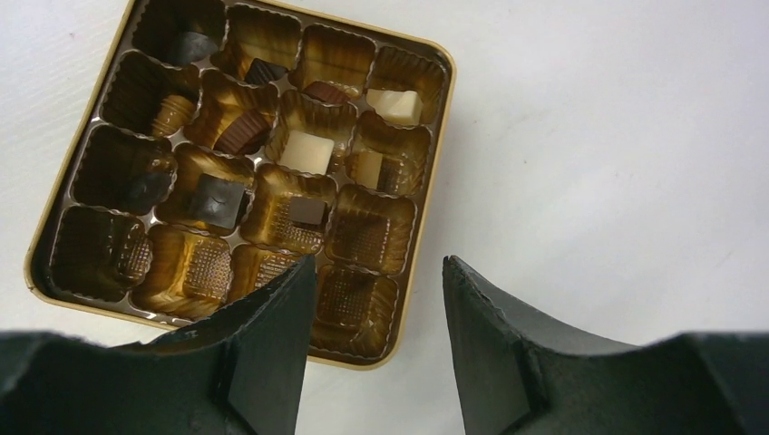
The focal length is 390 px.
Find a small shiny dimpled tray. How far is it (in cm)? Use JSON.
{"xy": [281, 140], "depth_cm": 22.4}
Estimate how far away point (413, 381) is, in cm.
24.2
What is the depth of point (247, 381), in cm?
7.4
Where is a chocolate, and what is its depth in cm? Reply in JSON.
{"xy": [318, 90], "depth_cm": 23.4}
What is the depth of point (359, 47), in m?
0.23
